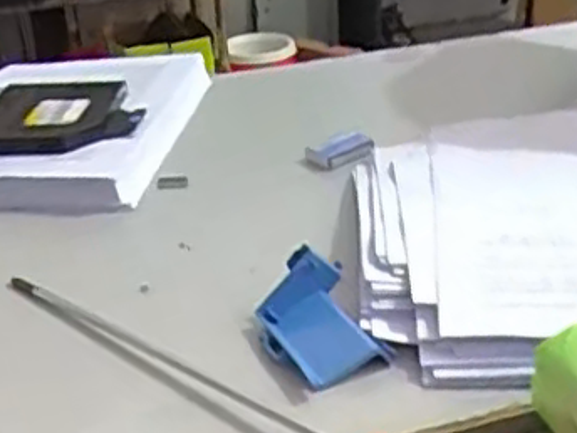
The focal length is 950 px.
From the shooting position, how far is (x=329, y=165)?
0.810m

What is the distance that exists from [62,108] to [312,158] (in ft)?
0.832

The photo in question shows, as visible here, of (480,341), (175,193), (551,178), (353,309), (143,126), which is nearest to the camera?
(480,341)

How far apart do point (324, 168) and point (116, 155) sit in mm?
179

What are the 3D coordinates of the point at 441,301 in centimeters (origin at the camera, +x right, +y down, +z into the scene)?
(8.9, 4.9, 54.8)

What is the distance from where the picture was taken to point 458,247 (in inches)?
23.39

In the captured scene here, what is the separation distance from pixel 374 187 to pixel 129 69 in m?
0.446

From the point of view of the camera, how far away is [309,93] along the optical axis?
946 millimetres

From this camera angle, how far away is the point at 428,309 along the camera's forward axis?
0.550 m

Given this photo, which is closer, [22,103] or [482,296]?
[482,296]

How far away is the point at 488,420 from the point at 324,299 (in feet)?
0.438

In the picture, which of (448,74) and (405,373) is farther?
(448,74)

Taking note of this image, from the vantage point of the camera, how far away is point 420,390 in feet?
1.710

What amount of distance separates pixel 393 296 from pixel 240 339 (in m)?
0.101

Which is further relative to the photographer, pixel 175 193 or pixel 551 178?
pixel 175 193

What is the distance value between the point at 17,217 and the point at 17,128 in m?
0.129

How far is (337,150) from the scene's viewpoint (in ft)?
2.690

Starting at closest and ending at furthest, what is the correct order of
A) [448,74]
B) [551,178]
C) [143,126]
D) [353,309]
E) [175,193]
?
[353,309] → [551,178] → [175,193] → [143,126] → [448,74]

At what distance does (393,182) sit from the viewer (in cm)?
72.6

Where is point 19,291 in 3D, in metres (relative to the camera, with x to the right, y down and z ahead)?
(-0.185, 0.051, 0.653)

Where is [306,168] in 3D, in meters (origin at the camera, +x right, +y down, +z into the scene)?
(0.015, -0.041, 0.814)

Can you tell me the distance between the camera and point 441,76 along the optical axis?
1029 mm

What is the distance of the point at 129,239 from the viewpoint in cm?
71.7
